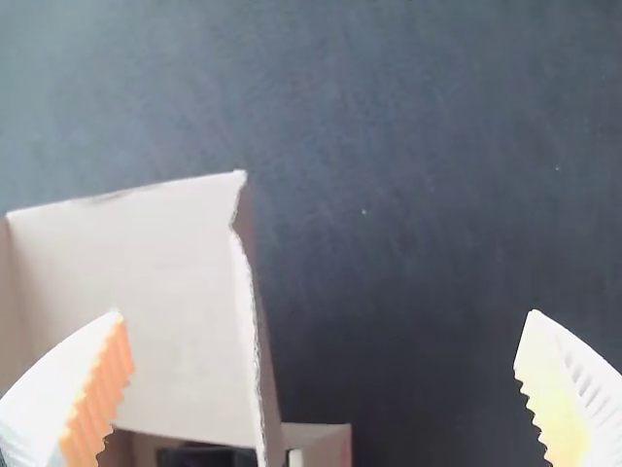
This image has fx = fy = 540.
Of the point at (595,223) and the lid at (147,303), the more distant from the viewpoint is the point at (595,223).
Of the point at (292,81) and the point at (193,240), the more distant from the viewpoint is the point at (292,81).
Of the point at (420,404) and the point at (331,216), the more distant from the viewpoint is the point at (331,216).
Of the point at (348,209) and the point at (226,41), the more distant from the viewpoint is the point at (226,41).
Measured point to point, the lid at (147,303) and the point at (331,216) are 0.147 metres apart.
In the real scene, the point at (595,223) and the point at (348,209) are separated by 0.161 metres, point to point.
